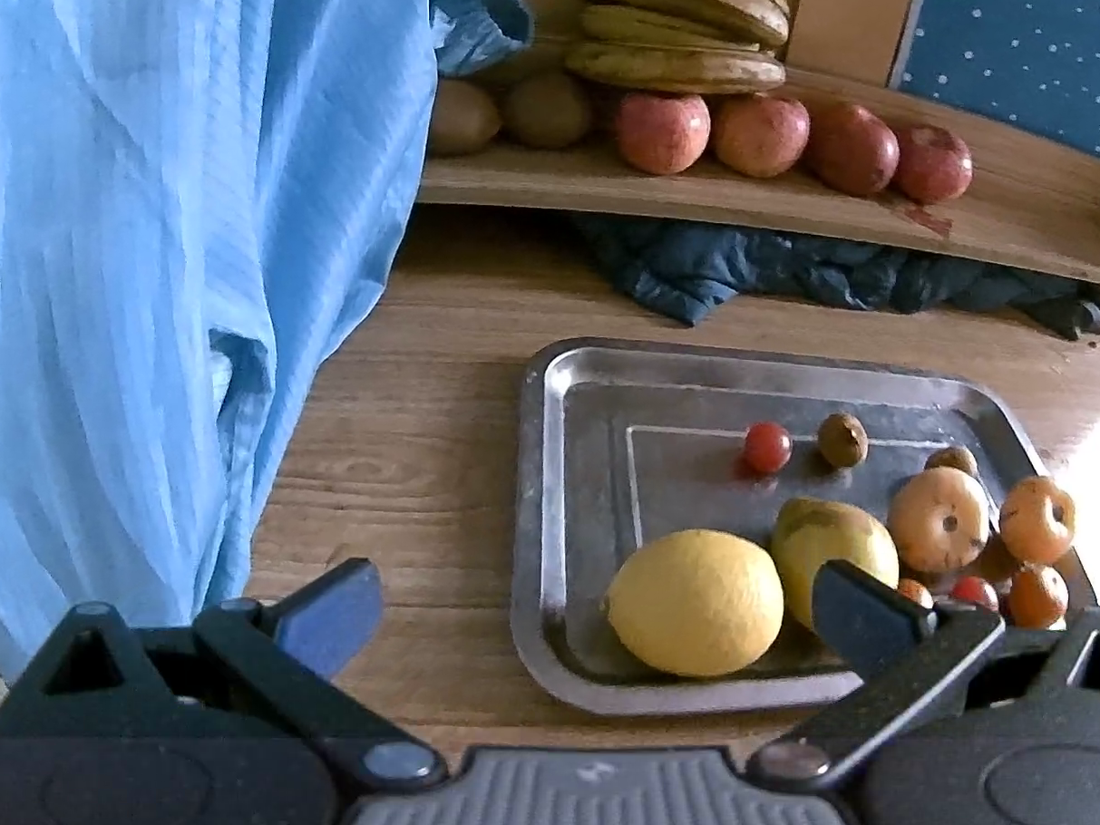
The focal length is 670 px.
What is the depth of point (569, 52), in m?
0.394
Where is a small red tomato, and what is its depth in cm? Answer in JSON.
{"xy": [764, 446], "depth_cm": 32.1}
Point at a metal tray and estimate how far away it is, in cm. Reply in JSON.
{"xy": [628, 430], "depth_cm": 34.0}
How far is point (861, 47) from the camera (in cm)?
43.7
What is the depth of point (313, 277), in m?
0.282
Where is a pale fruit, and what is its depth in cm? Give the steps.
Location: (694, 602)
Edges: (678, 675), (712, 530)
Apparent size = √((712 - 678)² + (675 - 530)²) = 149 px
Actual size ≈ 5.3 cm
Depth = focal length × actual size / apparent size = 670 × 5.3 / 149 = 23.8 cm
